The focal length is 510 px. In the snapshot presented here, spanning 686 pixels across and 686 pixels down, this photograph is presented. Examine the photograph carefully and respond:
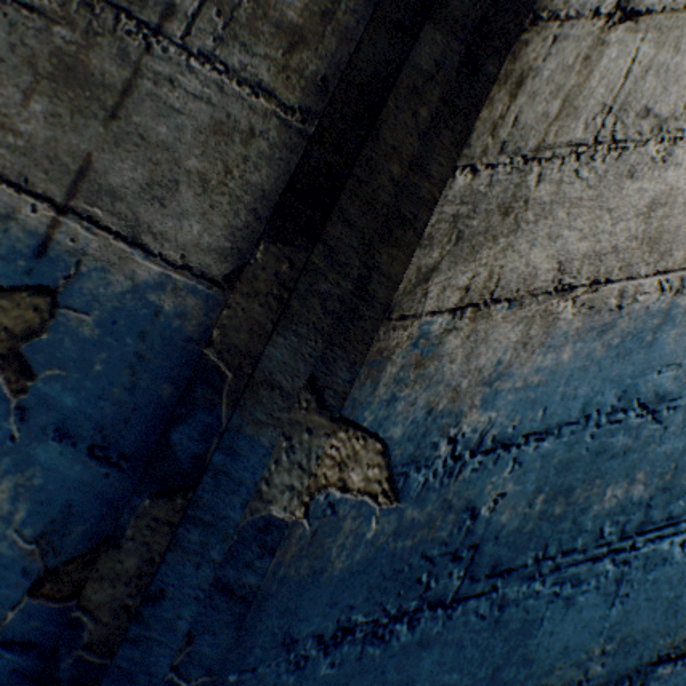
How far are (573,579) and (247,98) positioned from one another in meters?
1.12

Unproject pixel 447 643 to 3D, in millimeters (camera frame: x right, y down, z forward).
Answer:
(190, 555, 1052)

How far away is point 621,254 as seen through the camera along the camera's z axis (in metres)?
1.10

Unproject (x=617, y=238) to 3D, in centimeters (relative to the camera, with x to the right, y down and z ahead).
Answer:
(56, -22, 110)

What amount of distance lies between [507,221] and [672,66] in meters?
0.52

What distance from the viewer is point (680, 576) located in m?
1.19

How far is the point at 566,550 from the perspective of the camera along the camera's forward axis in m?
1.11

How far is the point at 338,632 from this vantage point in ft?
3.24

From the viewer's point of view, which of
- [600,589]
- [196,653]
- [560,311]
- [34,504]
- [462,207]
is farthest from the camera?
[600,589]

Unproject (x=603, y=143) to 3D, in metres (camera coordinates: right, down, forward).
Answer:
(0.53, -0.42, 1.07)

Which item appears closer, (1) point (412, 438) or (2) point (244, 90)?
(2) point (244, 90)

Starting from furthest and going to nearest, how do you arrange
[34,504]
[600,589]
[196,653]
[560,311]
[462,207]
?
[600,589], [560,311], [462,207], [196,653], [34,504]

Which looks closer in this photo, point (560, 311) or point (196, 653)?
point (196, 653)

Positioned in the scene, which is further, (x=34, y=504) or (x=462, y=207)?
(x=462, y=207)

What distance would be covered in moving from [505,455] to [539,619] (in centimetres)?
33

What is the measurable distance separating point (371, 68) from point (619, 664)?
127 cm

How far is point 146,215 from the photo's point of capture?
83 cm

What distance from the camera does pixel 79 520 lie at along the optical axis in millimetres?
842

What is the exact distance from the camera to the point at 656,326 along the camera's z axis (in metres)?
1.14

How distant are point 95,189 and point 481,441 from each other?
2.76 feet

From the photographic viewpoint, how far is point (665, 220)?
113 centimetres

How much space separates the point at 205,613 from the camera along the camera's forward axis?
88cm

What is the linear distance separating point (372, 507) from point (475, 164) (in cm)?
68
